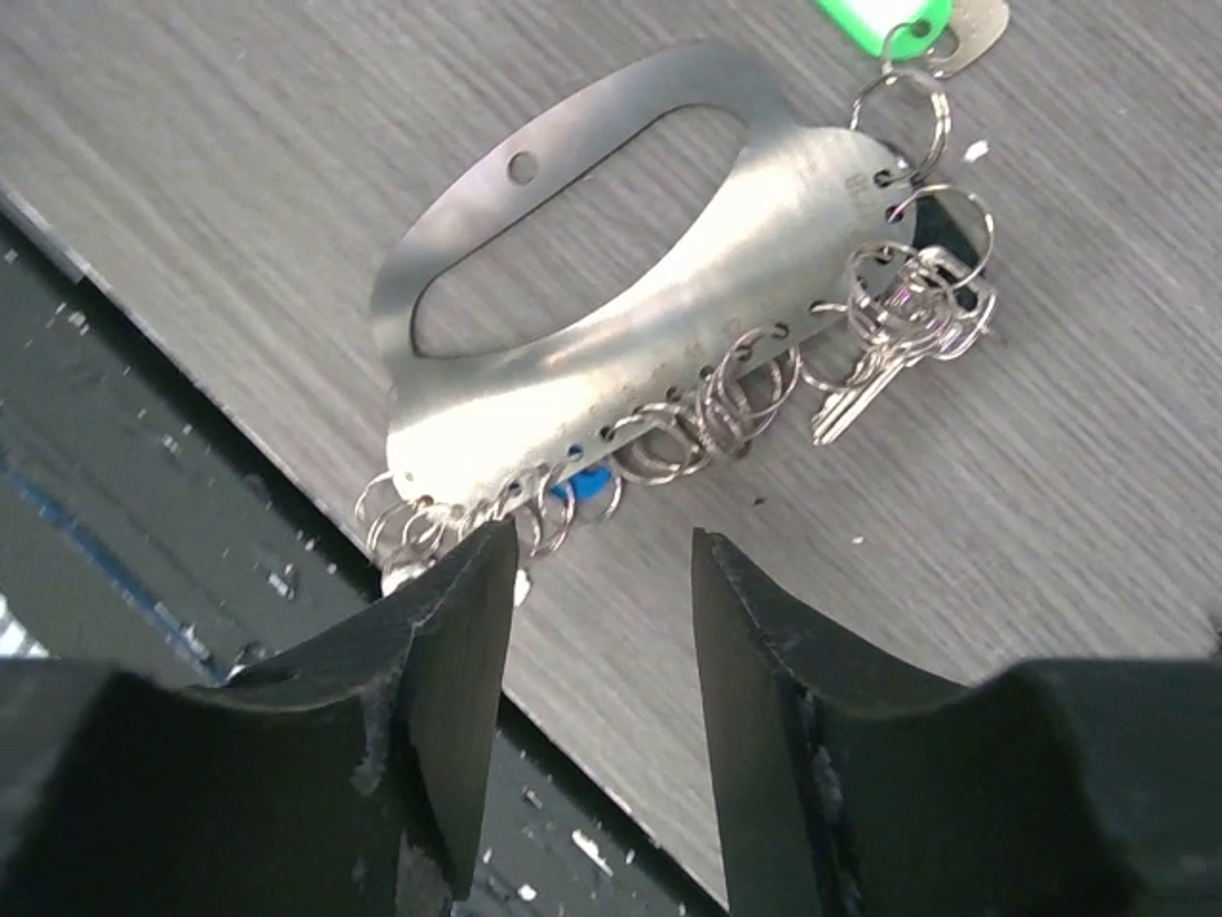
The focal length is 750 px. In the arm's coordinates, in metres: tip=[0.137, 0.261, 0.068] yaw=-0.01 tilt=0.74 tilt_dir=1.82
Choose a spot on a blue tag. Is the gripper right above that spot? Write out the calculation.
Blue tag: pixel (589, 488)
Where the gripper would land: (650, 492)
Gap right in the picture ≈ -0.017 m
Gap up in the picture ≈ 0.001 m
Picture right, in the arm's axes = (cos(yaw), sin(yaw)) = (cos(-0.01), sin(-0.01)) = (1.000, -0.010)
Picture up, in the arm's axes = (-sin(yaw), cos(yaw)) = (0.010, 1.000)
Move = gap right × picture right + gap up × picture up = -0.017 × (1.000, -0.010) + 0.001 × (0.010, 1.000) = (-0.017, 0.001) m
New position = tip + move = (0.137, 0.261) + (-0.017, 0.001) = (0.120, 0.262) m
Length of the move = √((-0.017)² + 0.001²) = 0.017 m
Lined up (within 0.02 m)? 0.017 < 0.02, so yes
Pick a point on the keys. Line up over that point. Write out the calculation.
Keys: pixel (854, 398)
Where the gripper would land: (650, 492)
Gap right in the picture ≈ 0.052 m
Gap up in the picture ≈ 0.027 m
Picture right, in the arm's axes = (cos(yaw), sin(yaw)) = (cos(-0.01), sin(-0.01)) = (1.000, -0.010)
Picture up, in the arm's axes = (-sin(yaw), cos(yaw)) = (0.010, 1.000)
Move = gap right × picture right + gap up × picture up = 0.052 × (1.000, -0.010) + 0.027 × (0.010, 1.000) = (0.052, 0.026) m
New position = tip + move = (0.137, 0.261) + (0.052, 0.026) = (0.189, 0.287) m
Length of the move = √(0.052² + 0.026²) = 0.058 m
Lined up before the move (within 0.02 m)? 0.058 ≥ 0.02, so no
